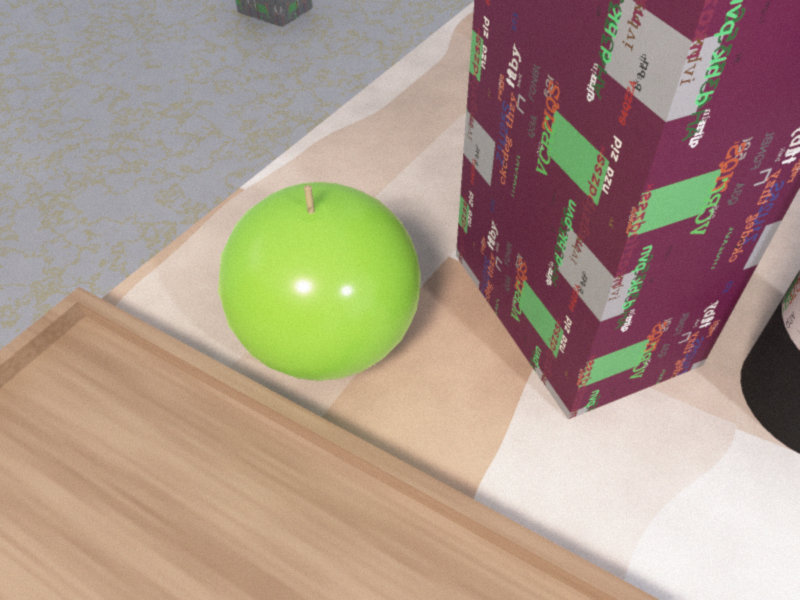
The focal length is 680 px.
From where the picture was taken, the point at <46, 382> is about 26.4 centimetres away.
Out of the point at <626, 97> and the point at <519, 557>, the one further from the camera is the point at <519, 557>.
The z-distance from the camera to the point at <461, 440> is 24.8 centimetres.
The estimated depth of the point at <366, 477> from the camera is 23.6 centimetres.
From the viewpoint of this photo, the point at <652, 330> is 22.9 centimetres away.
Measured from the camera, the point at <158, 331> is 26.8 centimetres away.
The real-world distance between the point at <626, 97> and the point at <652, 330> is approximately 9.1 centimetres.
